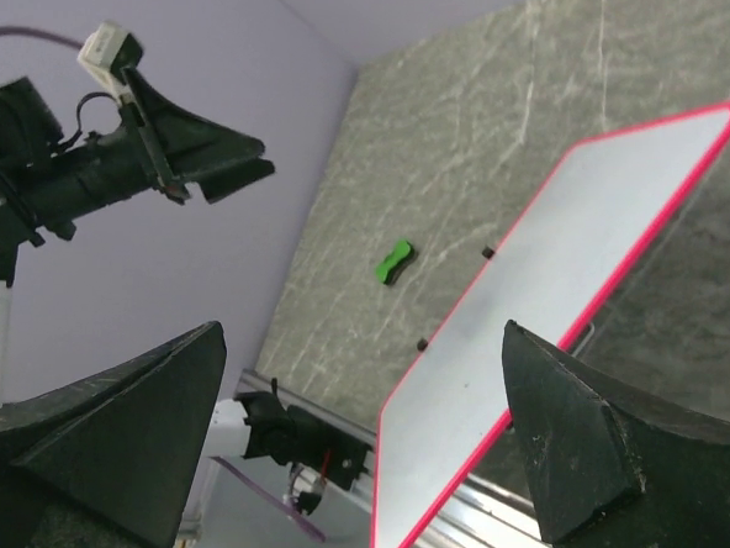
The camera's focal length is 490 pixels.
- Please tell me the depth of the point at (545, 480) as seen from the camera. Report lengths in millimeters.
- about 107 mm
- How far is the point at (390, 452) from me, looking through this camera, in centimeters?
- about 49.8 cm
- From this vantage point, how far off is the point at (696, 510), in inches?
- about 2.2 in
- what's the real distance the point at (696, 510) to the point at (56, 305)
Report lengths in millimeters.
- about 896 mm
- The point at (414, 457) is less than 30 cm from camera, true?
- nope
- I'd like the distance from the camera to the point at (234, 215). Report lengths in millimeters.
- about 938 mm
